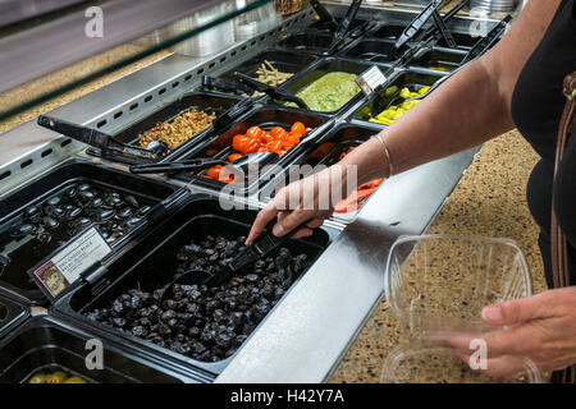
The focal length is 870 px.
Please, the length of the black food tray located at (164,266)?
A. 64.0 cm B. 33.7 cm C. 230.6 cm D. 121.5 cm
B.
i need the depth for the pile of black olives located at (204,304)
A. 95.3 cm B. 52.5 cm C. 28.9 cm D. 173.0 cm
A.
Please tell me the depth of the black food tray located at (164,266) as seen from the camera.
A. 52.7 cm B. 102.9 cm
B.
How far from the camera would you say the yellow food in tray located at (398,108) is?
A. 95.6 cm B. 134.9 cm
B.
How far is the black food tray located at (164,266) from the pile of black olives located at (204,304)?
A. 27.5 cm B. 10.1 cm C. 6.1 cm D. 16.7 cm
B.
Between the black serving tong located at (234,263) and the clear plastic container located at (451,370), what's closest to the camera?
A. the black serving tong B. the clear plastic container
B.
